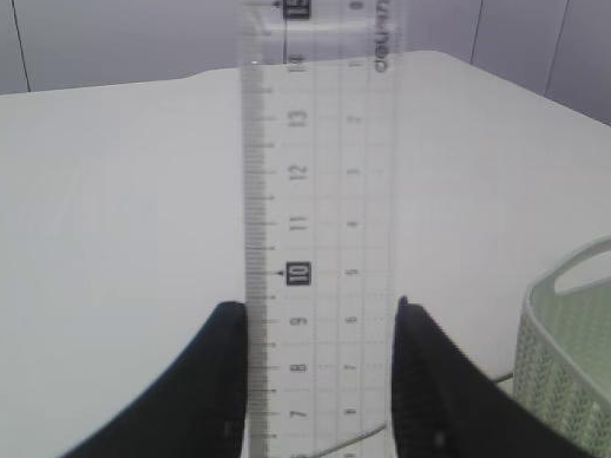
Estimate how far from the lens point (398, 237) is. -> 18.7 inches
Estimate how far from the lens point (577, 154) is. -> 24.9 inches
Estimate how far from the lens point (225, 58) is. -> 36.0 inches
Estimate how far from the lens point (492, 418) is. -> 3.1 inches
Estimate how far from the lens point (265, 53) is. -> 3.9 inches
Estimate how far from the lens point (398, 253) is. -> 17.9 inches
